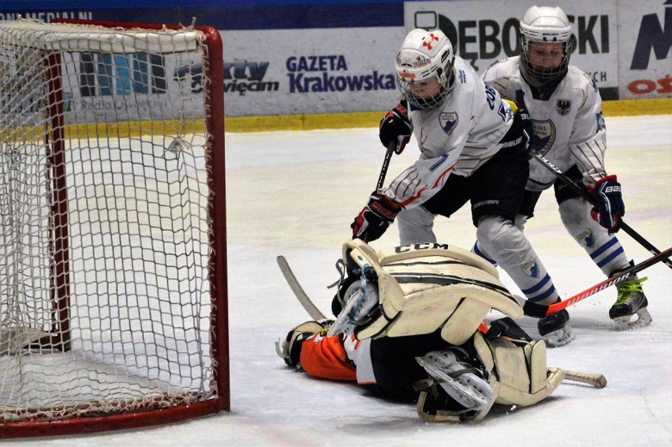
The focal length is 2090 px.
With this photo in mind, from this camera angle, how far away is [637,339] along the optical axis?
6.52 m

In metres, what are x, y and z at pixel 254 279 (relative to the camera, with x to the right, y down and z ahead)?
(-0.33, 0.22, 8.41)

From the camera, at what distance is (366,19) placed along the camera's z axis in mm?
18437

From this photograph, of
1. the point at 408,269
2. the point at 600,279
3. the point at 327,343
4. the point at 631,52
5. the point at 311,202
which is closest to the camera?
the point at 408,269

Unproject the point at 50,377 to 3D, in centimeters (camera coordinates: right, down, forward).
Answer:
(-78, 42, 569)

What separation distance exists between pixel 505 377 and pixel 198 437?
0.75 m

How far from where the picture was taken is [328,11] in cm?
1836

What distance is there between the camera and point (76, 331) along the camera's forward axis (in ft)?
22.1

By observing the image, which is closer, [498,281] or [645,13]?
[498,281]

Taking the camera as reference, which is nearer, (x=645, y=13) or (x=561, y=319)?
(x=561, y=319)

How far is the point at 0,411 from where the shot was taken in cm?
492

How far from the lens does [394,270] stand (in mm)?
4840

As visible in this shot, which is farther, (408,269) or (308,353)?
(308,353)

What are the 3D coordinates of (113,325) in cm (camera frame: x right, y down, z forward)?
(-73, 33, 685)

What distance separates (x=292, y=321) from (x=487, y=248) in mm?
817

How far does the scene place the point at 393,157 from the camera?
15.2 metres

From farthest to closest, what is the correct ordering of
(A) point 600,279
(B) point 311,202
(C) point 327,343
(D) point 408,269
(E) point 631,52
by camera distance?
(E) point 631,52
(B) point 311,202
(A) point 600,279
(C) point 327,343
(D) point 408,269

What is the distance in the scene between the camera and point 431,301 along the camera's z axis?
470 cm

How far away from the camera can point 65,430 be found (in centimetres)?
479

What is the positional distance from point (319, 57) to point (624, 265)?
37.5 ft

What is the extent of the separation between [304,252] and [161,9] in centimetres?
914

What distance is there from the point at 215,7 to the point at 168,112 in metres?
12.2

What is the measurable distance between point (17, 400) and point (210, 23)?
13.2 m
